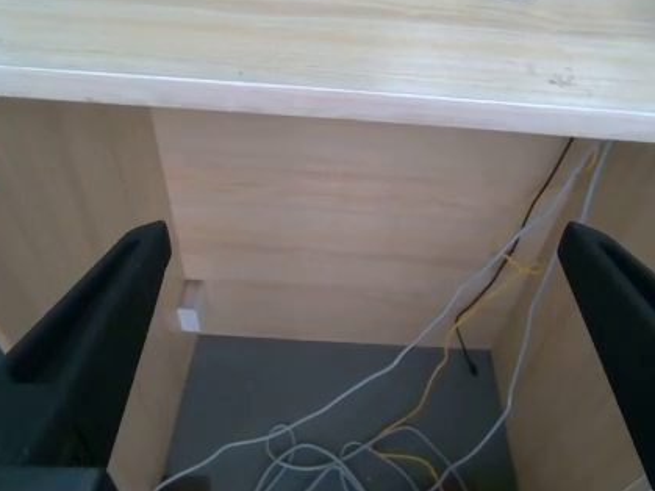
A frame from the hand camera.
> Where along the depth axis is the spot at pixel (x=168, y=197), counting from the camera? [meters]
1.015
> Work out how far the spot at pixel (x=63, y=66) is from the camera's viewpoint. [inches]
11.0
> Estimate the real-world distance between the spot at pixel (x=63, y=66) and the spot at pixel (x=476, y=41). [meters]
0.252
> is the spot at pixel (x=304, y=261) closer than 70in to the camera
yes
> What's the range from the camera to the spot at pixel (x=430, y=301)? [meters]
1.218
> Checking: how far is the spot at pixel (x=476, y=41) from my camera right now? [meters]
0.344
